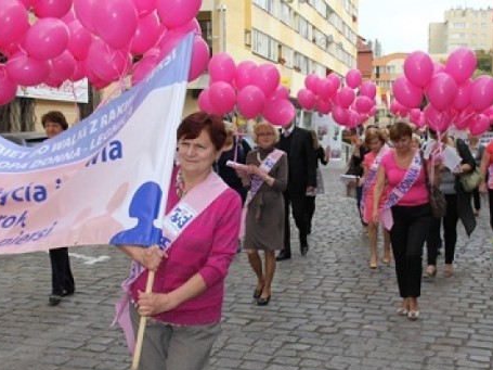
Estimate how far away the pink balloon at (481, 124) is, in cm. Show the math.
Opposite edges: (484, 115), (472, 134)
True span ≈ 30.8 cm
Apparent span = √((484 - 472)² + (134 - 115)²) = 22 px
Focal length ≈ 760 px
Depth = focal length × true span / apparent span = 760 × 30.8 / 22 = 1064.0 cm
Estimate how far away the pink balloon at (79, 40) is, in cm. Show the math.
Opposite edges: (77, 20), (77, 59)
True span ≈ 37.4 cm
Apparent span = 59 - 20 = 39 px
Depth = focal length × true span / apparent span = 760 × 37.4 / 39 = 728.8 cm
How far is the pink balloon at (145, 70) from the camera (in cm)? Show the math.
Opposite edges: (131, 82), (156, 58)
True span ≈ 29.7 cm
Apparent span = √((156 - 131)² + (82 - 58)²) = 35 px
Depth = focal length × true span / apparent span = 760 × 29.7 / 35 = 644.9 cm
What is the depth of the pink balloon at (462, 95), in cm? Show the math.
Opposite edges: (469, 80), (459, 110)
True span ≈ 34.3 cm
Apparent span = √((469 - 459)² + (110 - 80)²) = 32 px
Depth = focal length × true span / apparent span = 760 × 34.3 / 32 = 814.6 cm
